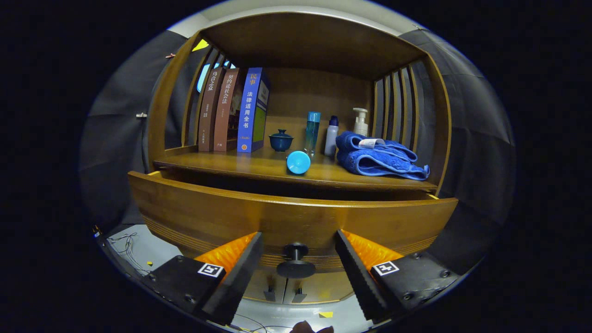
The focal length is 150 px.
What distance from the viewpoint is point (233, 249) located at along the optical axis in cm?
10.0

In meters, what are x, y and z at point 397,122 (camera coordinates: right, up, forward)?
(0.291, 0.169, 0.357)

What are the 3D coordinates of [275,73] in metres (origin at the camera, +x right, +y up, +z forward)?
(-0.089, 0.424, 0.444)

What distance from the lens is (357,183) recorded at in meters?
0.19

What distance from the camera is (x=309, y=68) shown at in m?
0.44

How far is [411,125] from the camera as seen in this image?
0.995 feet

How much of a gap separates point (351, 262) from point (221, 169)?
194mm

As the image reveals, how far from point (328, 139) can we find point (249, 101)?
0.25 metres

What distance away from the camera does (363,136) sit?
11.58 inches

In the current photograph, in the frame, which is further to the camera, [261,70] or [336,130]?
[336,130]

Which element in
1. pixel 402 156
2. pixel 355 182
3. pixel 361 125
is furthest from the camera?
pixel 361 125

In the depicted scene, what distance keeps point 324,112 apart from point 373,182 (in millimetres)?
399

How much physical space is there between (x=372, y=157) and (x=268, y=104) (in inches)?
16.28

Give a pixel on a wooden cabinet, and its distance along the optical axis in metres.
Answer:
[291, 217], 0.132 metres

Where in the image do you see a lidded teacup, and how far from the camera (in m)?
[280,140], 0.393 m

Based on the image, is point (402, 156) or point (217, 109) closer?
point (402, 156)

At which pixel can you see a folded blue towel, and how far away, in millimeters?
(379, 159), 234 millimeters

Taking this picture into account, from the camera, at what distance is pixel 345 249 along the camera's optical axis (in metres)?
0.11

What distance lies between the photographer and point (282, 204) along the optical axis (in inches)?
5.03

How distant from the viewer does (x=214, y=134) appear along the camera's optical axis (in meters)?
0.33
